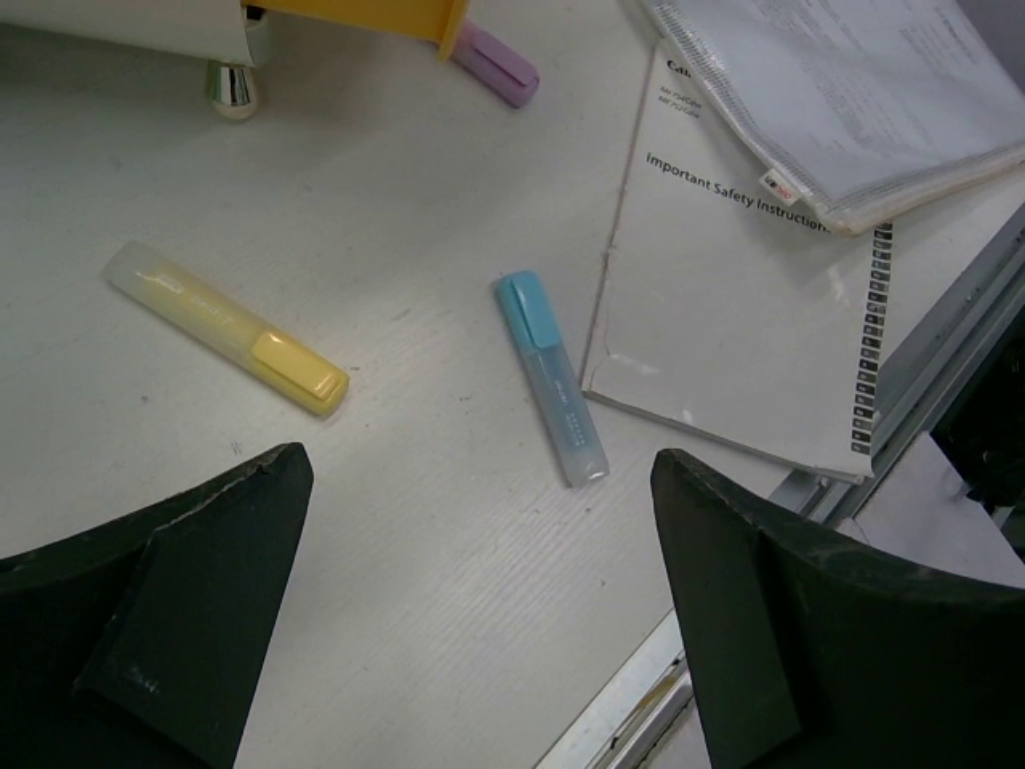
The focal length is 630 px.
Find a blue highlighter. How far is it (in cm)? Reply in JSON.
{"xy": [550, 377], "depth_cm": 32.7}
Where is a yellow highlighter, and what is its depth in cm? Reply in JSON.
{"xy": [228, 327], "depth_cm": 28.4}
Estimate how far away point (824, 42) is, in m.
0.456
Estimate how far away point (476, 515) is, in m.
0.311
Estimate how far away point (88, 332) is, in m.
0.279
